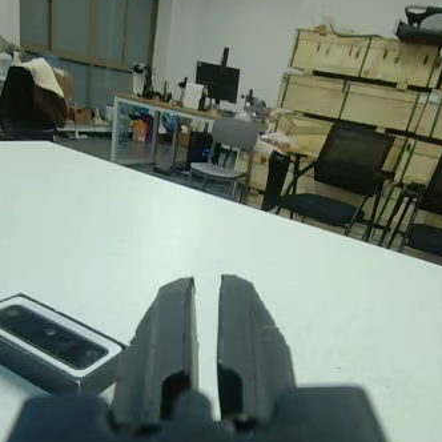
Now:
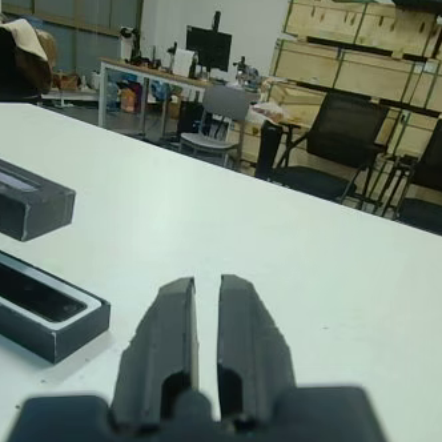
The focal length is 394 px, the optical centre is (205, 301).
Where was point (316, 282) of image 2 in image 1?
[327, 321]
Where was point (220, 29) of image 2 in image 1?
[228, 64]
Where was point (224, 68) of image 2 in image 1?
[232, 100]
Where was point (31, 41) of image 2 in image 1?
[48, 79]
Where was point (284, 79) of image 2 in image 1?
[291, 110]
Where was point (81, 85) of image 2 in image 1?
[95, 118]
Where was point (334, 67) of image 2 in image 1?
[340, 98]
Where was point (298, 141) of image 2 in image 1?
[306, 169]
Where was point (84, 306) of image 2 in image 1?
[105, 352]
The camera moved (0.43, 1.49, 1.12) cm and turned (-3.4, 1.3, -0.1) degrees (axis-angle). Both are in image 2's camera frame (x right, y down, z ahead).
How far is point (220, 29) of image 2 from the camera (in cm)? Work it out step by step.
Match in image 1: (228, 64)
Lens distortion: small
Without the rotation = (228, 64) rotated by (3.4, -1.3, 0.1) degrees = (220, 31)
Shift in y = 31 - 29 = 2 px, too small to triangulate
Depth ≈ 390.0 cm
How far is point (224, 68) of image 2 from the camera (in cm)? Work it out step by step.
Match in image 1: (232, 100)
Lens distortion: small
Without the rotation = (232, 100) rotated by (3.4, -1.3, 0.1) degrees = (224, 70)
Shift in y = 70 - 68 = 2 px, too small to triangulate
Depth ≈ 376.9 cm
